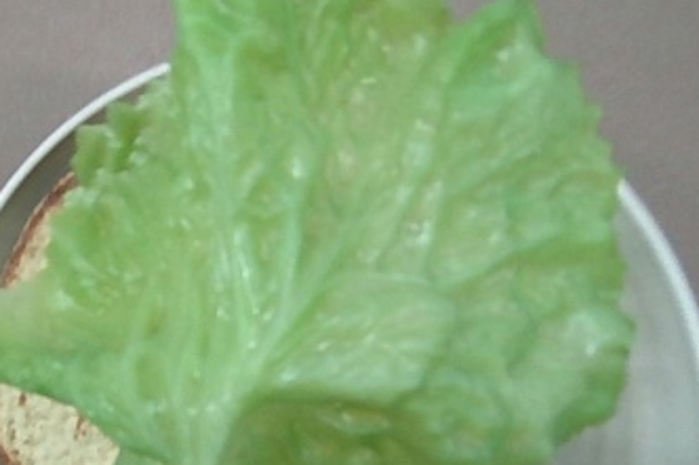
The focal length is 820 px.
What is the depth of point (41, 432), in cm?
22.2
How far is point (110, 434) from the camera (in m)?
0.143
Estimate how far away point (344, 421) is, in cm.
14.3
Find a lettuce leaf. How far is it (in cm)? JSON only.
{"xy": [331, 285], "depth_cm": 13.4}
